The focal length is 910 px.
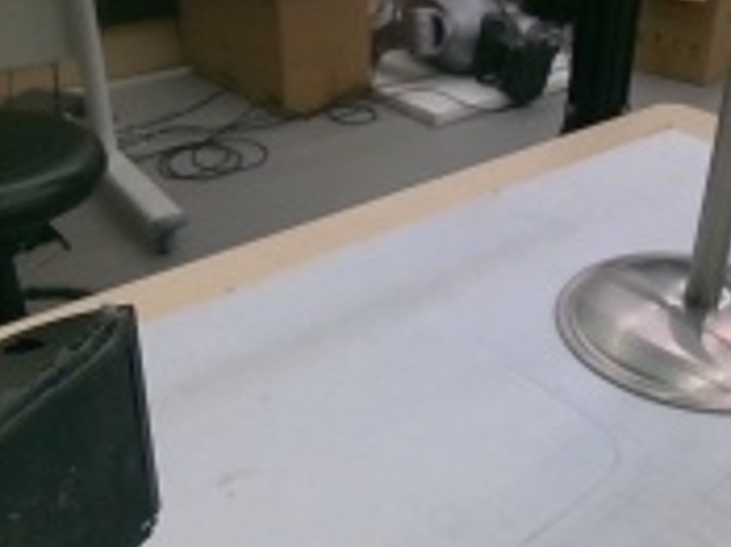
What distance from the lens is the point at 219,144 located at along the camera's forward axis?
234.8 cm

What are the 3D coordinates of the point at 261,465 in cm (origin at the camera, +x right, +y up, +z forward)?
(-4.2, -8.1, 38.9)

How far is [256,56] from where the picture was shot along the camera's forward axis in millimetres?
2507

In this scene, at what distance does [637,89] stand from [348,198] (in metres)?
1.14

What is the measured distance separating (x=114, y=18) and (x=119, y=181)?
864 mm

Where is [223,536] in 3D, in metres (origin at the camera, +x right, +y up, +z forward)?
(-0.053, -0.101, 0.356)

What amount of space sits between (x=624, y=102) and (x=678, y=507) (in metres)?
1.35

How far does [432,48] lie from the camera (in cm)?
265.5

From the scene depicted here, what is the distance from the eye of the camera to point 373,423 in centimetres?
41.1

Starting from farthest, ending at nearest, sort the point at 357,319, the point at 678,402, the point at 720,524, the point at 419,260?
1. the point at 419,260
2. the point at 357,319
3. the point at 678,402
4. the point at 720,524

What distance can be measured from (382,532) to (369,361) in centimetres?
11.4

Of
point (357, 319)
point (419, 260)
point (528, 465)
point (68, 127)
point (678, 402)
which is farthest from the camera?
point (68, 127)

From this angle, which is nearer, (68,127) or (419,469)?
(419,469)

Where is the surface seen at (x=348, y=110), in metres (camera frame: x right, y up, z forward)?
(-0.035, 0.445, 2.533)

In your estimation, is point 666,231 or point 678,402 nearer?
point 678,402

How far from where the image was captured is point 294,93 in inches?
98.10

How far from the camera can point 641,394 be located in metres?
0.42

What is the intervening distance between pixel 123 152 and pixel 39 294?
2.834 feet

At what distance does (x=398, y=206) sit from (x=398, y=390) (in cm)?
19.7

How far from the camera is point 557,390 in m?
0.42

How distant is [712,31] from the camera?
264.3 centimetres

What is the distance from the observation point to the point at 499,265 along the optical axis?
0.53 metres

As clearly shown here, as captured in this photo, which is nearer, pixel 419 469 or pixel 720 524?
pixel 720 524
